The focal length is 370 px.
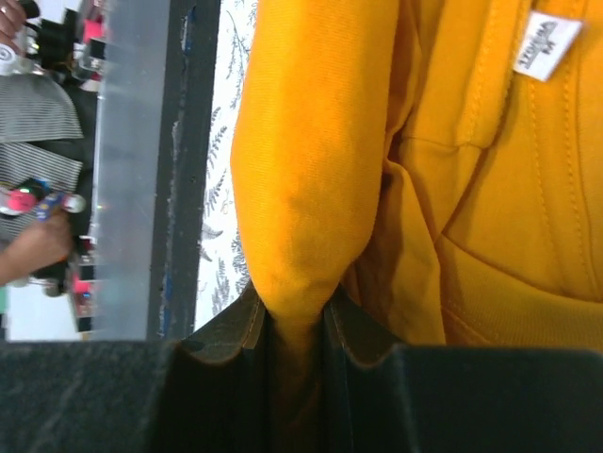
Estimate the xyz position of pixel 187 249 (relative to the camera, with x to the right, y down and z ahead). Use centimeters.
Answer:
(-9.6, 1.6, 31.1)

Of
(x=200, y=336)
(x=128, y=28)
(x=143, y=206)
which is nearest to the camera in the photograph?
(x=200, y=336)

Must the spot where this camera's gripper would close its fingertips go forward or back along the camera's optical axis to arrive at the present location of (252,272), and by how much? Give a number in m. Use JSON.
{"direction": "back", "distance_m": 0.047}

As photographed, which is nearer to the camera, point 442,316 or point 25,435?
point 25,435

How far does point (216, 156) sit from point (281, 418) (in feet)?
0.672

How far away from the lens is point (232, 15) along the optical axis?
251mm

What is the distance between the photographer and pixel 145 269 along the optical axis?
41.4 cm

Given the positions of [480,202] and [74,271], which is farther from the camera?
[74,271]

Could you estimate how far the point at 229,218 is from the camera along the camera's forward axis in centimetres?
25.0

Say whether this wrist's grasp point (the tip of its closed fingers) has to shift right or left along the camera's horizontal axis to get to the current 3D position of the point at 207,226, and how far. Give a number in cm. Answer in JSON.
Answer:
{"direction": "left", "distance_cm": 6.9}

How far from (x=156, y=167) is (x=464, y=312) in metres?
0.352

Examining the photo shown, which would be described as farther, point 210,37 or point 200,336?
point 210,37

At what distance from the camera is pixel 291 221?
0.096 metres

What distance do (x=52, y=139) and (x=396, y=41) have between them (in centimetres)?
92.2

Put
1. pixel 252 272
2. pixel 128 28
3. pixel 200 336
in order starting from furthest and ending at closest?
pixel 128 28 → pixel 252 272 → pixel 200 336

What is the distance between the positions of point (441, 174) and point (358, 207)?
0.031m

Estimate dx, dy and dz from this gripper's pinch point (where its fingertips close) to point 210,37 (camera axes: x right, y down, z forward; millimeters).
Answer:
(-68, -167, 131)

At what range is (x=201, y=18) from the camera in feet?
0.974

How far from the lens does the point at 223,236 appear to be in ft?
0.840

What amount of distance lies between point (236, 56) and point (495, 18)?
0.595ft

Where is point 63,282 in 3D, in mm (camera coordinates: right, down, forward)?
(-606, 132, 932)

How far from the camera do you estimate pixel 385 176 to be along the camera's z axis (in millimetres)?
124

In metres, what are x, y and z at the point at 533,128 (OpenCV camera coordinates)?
(0.062, -0.027, 0.098)

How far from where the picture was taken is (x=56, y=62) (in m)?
0.830

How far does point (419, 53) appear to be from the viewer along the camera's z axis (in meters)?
0.119

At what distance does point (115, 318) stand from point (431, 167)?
1.832ft

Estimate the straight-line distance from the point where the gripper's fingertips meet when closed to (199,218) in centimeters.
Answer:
16.7
